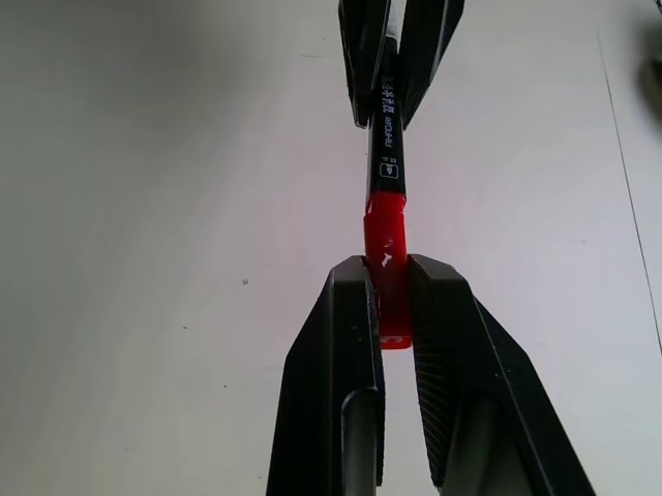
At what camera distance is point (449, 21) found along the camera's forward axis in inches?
4.64

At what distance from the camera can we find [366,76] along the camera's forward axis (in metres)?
0.118

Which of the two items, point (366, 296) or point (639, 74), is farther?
point (639, 74)

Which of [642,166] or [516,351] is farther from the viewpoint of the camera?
[642,166]

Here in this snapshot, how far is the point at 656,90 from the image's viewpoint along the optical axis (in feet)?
1.058

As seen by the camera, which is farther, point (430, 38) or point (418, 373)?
point (430, 38)

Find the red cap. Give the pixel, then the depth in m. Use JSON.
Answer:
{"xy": [384, 249], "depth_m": 0.098}

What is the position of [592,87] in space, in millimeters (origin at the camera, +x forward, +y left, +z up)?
(289, -191, 115)

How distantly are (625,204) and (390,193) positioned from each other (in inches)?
8.69

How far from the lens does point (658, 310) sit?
22.2 cm

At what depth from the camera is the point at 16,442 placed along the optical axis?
0.106m

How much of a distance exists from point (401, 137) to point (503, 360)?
7.2 centimetres

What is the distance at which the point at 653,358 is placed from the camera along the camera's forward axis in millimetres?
206

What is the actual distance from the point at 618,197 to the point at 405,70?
20.1 cm

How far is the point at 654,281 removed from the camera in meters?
0.230

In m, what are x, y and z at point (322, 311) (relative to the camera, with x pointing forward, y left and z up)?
(0.072, 0.001, -0.011)

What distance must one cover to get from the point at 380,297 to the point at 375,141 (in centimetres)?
4.7

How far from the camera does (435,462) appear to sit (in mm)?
70
